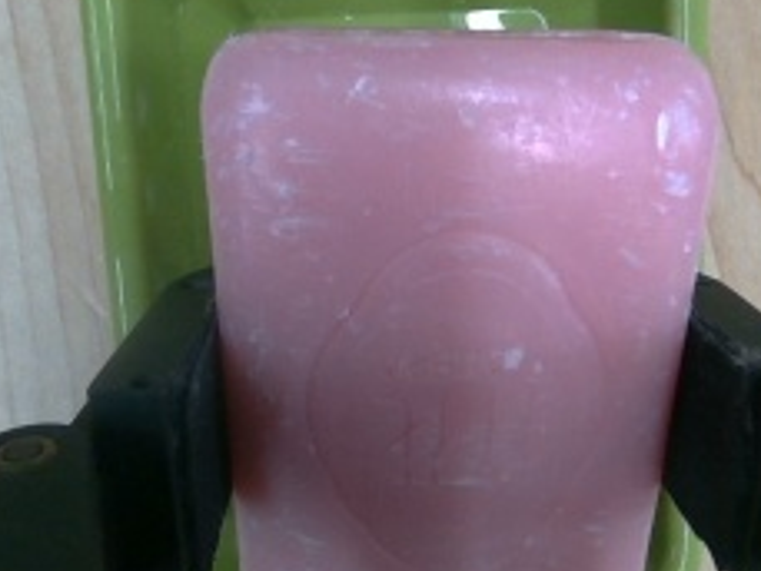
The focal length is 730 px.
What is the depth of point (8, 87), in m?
0.135
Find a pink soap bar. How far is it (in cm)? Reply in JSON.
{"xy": [460, 174], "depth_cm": 6.0}
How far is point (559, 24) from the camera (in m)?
0.124
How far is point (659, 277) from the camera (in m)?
0.065
